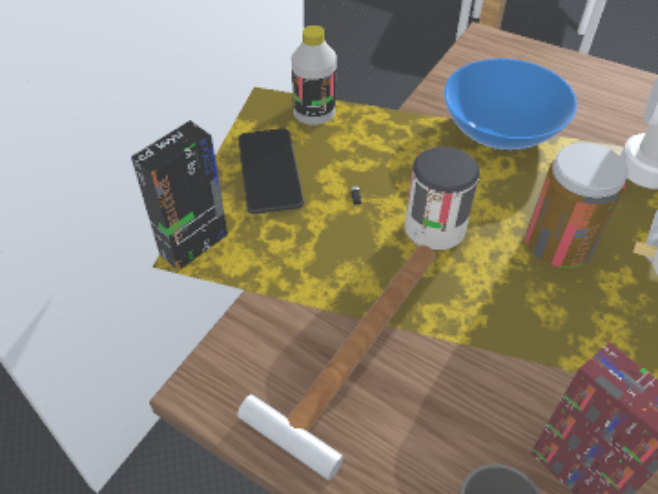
The distance from the camera to the jar @ (576, 205) is 735mm.
Measured point to point, point (498, 467) and the hammer @ (334, 376) are 184mm apart.
From the camera's viewpoint, the farther of the hammer @ (334, 376) and the phone @ (270, 172) is the phone.
The camera is separated from point (498, 467) by 584mm.
A string stretched from the can @ (440, 197) to the jar @ (576, 205) would measure 140mm.
